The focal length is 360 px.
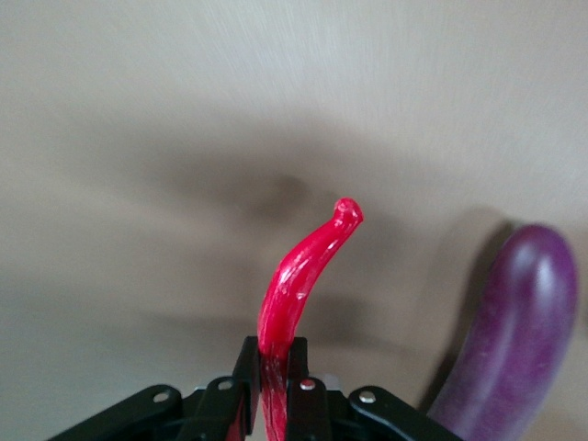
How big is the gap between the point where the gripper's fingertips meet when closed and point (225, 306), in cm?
3.5

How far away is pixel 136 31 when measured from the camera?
13.5 cm

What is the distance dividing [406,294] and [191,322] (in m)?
0.11

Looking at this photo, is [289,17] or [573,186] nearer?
[289,17]

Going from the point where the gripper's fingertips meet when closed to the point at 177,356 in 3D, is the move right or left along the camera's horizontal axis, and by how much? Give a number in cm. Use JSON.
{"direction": "left", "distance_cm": 5.2}

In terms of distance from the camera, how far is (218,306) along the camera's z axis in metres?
0.18

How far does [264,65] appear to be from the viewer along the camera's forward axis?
0.461ft

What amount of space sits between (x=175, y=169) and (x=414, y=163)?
0.341ft

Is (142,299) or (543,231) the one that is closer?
(543,231)

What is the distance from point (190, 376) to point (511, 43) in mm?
216

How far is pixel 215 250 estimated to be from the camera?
6.55 inches

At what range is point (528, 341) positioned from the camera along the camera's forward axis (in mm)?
152

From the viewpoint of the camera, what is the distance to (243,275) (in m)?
0.17

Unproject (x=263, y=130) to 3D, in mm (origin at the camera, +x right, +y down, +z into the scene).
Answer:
(-14, -39, 149)

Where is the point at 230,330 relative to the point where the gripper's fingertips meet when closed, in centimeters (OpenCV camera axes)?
(-2.4, -0.8, 1.7)

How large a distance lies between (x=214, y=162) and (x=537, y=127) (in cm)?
14.0

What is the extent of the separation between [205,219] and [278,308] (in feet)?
0.18

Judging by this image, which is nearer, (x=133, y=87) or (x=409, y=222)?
(x=133, y=87)

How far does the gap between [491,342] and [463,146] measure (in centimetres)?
8.9

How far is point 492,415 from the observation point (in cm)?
16.5

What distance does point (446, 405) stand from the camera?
7.09 inches

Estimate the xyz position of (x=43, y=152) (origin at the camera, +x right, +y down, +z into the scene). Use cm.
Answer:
(-10.6, -3.0, 14.8)

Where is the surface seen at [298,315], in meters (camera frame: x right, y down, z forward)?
(0.000, 0.036, 0.139)

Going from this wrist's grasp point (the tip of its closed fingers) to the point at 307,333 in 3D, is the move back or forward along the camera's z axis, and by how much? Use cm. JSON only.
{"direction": "forward", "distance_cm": 2.0}

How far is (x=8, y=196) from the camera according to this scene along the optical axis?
6.05 inches
